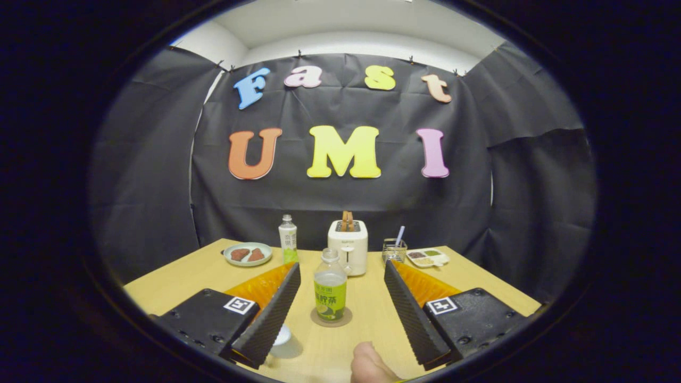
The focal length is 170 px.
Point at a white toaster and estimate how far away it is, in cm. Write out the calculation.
Position in the image: (348, 241)
Edge pixels: (330, 247), (367, 247)
Span in the image = 367 - 330 = 37 px
Physical span ≈ 10.6 cm
Distance = focal length · physical span / span in the image = 170 · 10.6 / 37 = 48.7 cm
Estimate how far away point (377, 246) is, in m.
0.767
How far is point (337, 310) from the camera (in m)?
0.256
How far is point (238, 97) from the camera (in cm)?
72.3
